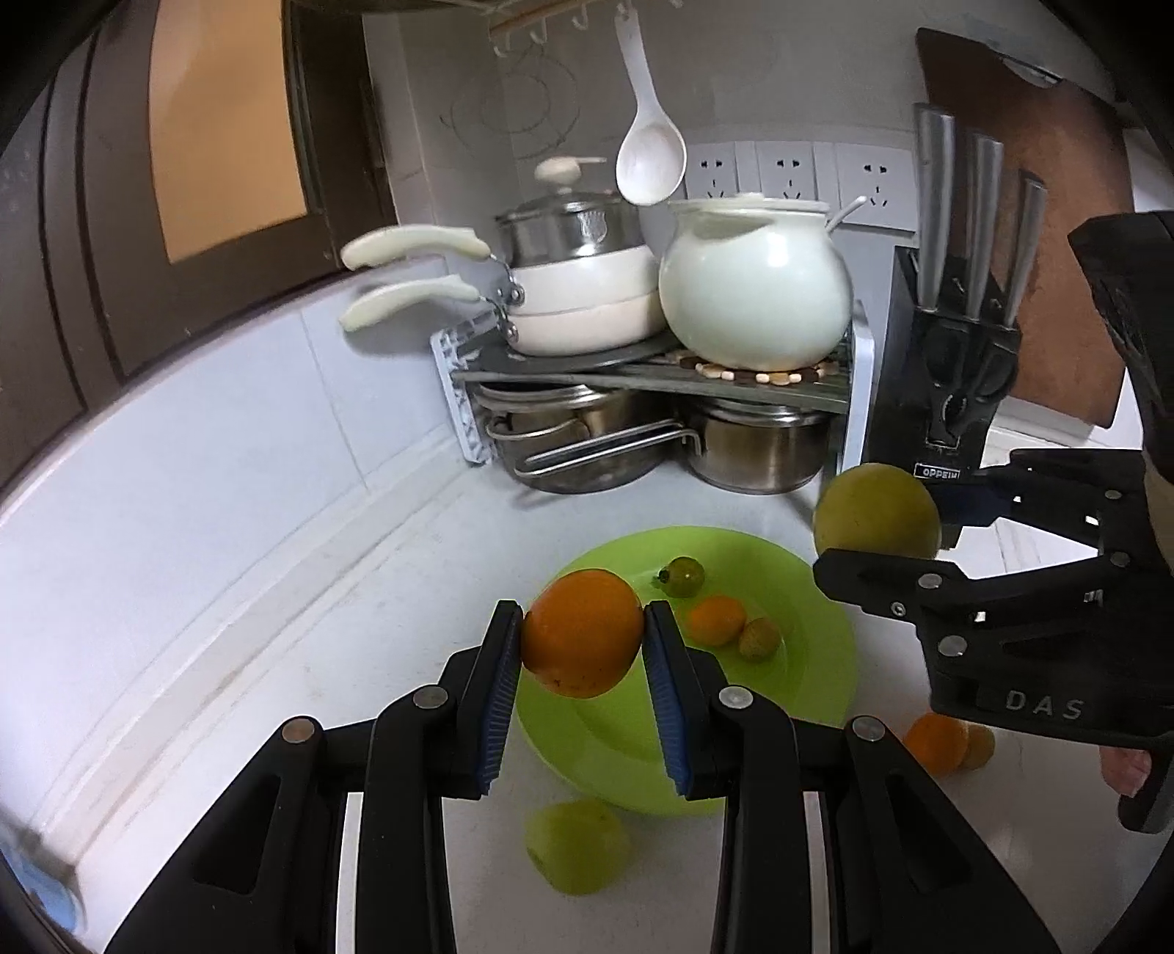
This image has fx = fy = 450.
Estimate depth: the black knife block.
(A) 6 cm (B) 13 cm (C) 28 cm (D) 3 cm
(C)

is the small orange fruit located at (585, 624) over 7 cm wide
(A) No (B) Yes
(A)

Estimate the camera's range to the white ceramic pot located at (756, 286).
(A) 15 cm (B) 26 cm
(B)

